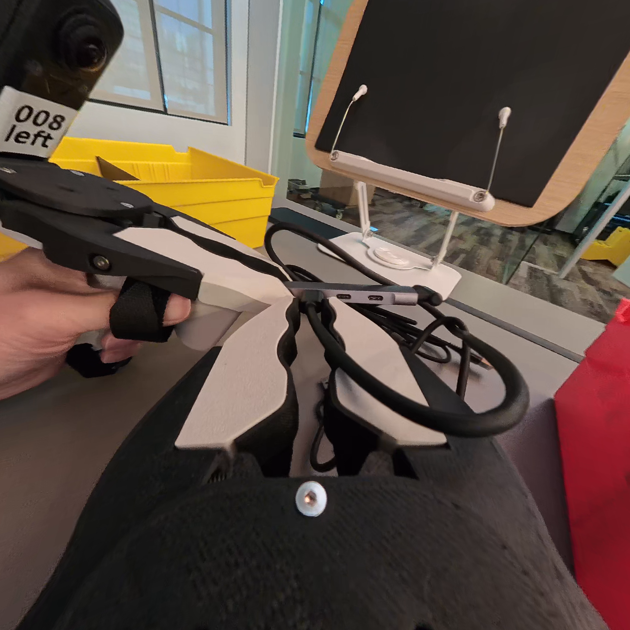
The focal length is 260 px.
Determine whether pixel <476, 194> or pixel <59, 247> is closer to the camera.
Pixel <59, 247>.
Determine whether pixel <338, 216> or pixel <34, 142> is closer to the camera.
Pixel <34, 142>.
Determine whether pixel <628, 348> or pixel <423, 232> is closer to the camera.
Pixel <628, 348>.
how far apart pixel <423, 232> and pixel <73, 176>
403.4 centimetres.
Depth to pixel <73, 176>, please.
13.9 centimetres.
